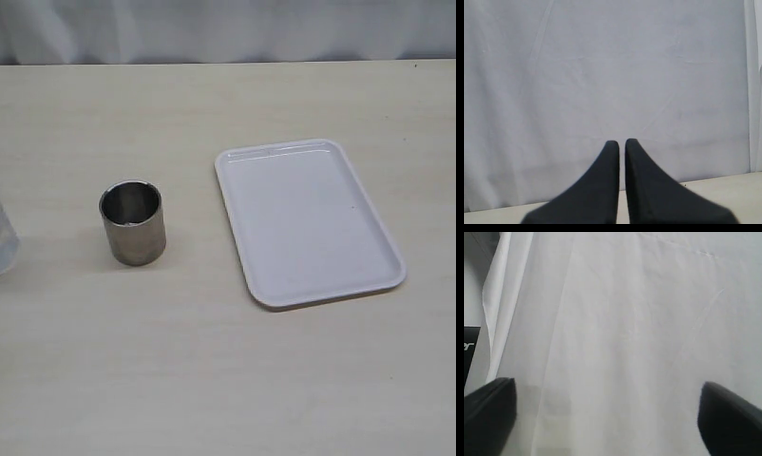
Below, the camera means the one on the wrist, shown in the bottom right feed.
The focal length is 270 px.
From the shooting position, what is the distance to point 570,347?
681 millimetres

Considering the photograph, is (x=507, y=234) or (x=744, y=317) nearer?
(x=507, y=234)

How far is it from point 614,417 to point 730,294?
0.51 metres

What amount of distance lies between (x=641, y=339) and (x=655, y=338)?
0.04m

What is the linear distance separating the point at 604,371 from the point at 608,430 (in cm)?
14.4

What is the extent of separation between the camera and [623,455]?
681 millimetres

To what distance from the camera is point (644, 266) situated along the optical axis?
0.80 m

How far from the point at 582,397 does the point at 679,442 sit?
28.2 centimetres

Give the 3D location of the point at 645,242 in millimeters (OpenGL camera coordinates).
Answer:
(98, 306, -814)

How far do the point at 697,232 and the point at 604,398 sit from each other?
0.59 m

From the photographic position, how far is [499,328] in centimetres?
62.8

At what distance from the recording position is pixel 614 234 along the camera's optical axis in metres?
0.79

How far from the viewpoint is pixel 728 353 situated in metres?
0.78

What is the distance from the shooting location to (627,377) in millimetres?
710

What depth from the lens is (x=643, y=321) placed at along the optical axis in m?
0.75

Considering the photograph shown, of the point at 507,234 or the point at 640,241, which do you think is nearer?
the point at 507,234

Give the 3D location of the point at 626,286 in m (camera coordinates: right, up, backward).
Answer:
(0.039, 0.164, -0.766)

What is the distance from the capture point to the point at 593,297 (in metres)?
0.73

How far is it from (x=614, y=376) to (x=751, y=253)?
594 mm

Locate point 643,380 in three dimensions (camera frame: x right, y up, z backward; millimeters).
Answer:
(80, -96, -719)
